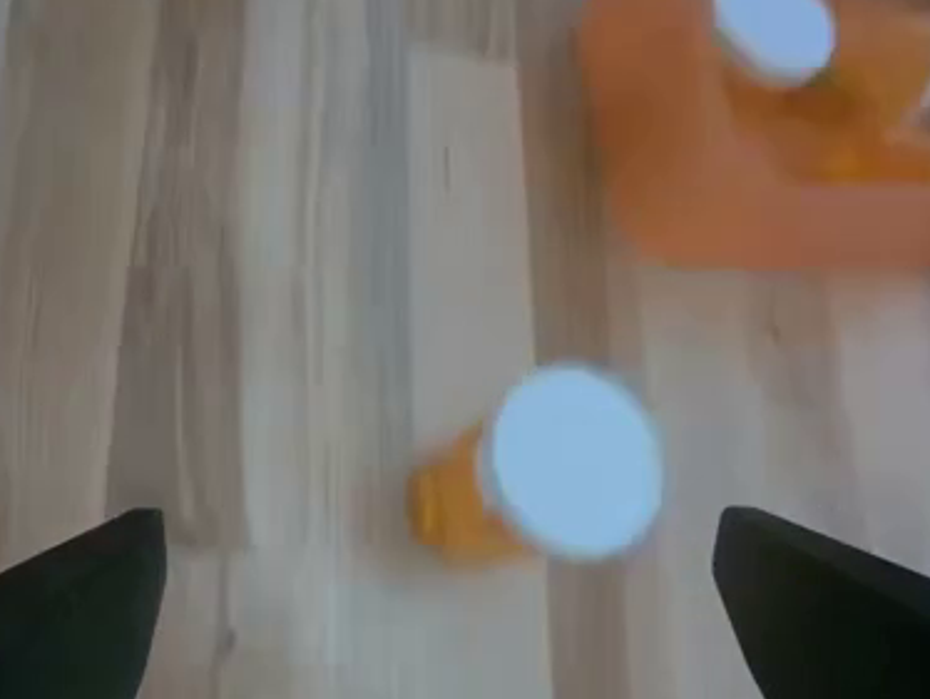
Prompt: how far r the fingers from the upright pill bottle at pixel (548, 476)
Give it in metres.
Response: 0.079 m

